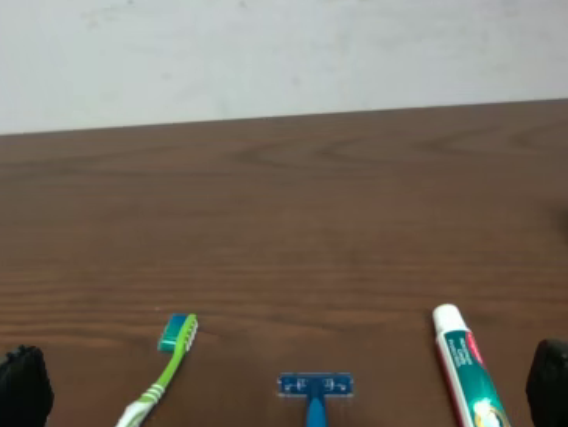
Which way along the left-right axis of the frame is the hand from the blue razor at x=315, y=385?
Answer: Left
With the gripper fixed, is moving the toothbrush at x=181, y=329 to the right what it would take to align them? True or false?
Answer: True
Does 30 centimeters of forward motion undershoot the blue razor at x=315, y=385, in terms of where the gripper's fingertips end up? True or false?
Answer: False
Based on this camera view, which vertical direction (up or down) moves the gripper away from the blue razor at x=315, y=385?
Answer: Up
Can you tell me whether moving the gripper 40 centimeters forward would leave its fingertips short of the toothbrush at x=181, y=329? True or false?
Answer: False
